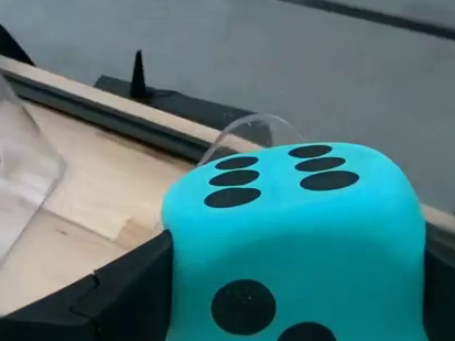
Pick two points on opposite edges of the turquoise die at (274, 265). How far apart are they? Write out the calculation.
Actual size ≈ 6.4 cm
Endpoints: (173, 269), (422, 260)
Apparent size = √((422 - 173)² + (269 - 260)²) = 249 px
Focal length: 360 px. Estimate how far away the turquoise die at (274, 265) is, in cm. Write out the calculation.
Depth = focal length × actual size / apparent size = 360 × 6.4 / 249 = 9.3 cm
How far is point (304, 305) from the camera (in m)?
0.092
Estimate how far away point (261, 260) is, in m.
0.089
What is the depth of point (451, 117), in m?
1.397
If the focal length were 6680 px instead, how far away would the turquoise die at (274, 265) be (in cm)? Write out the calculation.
Depth = focal length × actual size / apparent size = 6680 × 6.4 / 249 = 171.7 cm
